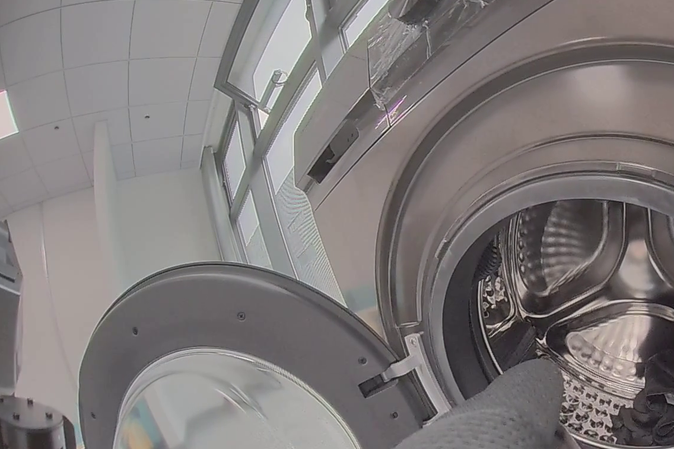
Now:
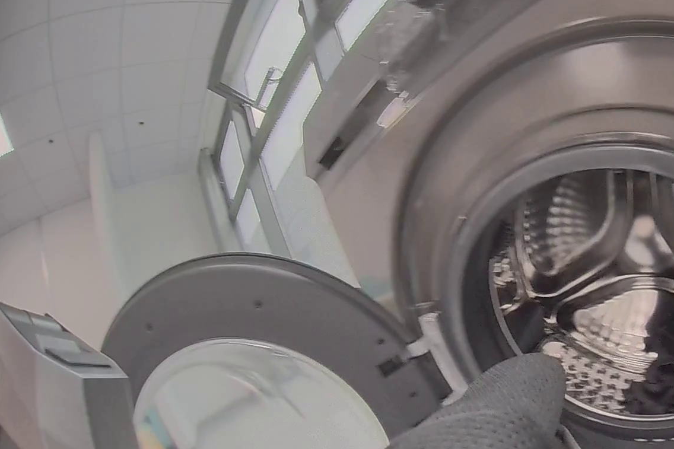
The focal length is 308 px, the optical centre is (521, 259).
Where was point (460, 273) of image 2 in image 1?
[442, 296]
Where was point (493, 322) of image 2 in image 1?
[479, 344]
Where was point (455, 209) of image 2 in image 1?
[439, 231]
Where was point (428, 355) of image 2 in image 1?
[412, 375]
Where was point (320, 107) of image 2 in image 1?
[312, 118]
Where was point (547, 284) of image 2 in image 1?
[539, 305]
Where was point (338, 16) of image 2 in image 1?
[346, 23]
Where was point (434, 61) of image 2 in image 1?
[421, 80]
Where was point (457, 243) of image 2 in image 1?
[439, 266]
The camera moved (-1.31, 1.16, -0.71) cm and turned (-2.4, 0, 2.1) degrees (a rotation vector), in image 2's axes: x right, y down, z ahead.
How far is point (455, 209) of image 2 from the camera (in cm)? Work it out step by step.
Same point in image 1: (439, 231)
Lens distortion: small
With the camera's turn undone = (439, 231) rotated by (2.4, 0, -2.1) degrees = (437, 221)
Parallax in x = 437 - 455 = -18 px
Pixels from centre = 437 - 521 = -84 px
Depth = (focal length * move right - pixels from centre * move ahead) / parallax = (308 * (-1.31) - (-84) * (-0.71)) / (-18) = (-403.48 - 59.64) / (-18) = -463.12 / (-18) = 25.7 cm
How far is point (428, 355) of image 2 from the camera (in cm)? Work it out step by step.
Same point in image 1: (412, 375)
Lens distortion: too large to triangulate
Depth by eye: about 32.7 cm
